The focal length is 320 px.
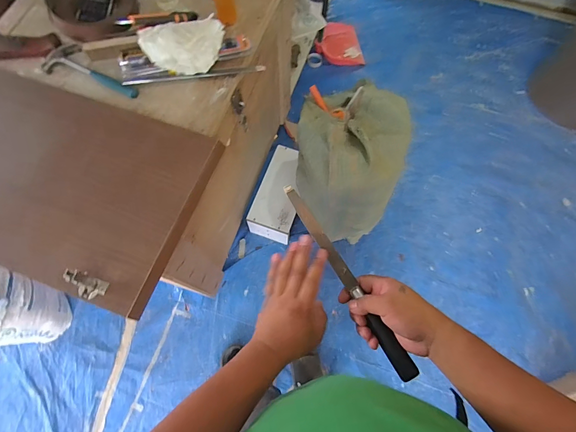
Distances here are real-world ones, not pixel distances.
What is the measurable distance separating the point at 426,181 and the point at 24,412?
190.5 centimetres

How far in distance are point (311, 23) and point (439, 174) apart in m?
0.961

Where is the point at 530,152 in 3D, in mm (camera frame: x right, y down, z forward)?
(1209, -316, 1576)

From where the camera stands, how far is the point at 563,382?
1227 mm

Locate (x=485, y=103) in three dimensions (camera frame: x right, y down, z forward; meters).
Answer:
(1.056, -0.604, 1.690)

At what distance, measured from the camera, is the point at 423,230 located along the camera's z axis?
145.0 cm

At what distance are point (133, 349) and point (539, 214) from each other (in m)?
1.874

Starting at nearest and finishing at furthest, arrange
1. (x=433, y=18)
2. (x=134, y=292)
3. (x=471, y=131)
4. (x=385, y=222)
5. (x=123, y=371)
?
1. (x=134, y=292)
2. (x=123, y=371)
3. (x=385, y=222)
4. (x=471, y=131)
5. (x=433, y=18)

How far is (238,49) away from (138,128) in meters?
0.314

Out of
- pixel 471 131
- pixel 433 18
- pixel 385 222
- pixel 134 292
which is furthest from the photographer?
pixel 433 18

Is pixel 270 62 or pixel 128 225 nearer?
pixel 128 225

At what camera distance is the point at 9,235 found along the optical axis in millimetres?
594

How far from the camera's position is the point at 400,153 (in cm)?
96.2

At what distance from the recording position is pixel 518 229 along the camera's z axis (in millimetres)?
1437

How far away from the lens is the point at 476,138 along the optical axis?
1631 mm

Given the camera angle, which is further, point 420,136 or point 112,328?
point 420,136

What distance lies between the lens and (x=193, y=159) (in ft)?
2.211

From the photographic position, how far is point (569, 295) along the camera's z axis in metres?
1.336

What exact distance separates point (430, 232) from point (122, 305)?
4.253 ft

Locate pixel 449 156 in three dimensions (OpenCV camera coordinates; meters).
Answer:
(0.790, -0.293, 1.546)

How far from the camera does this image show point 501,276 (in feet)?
4.460

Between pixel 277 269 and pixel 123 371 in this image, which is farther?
pixel 123 371

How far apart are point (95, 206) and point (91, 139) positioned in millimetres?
160
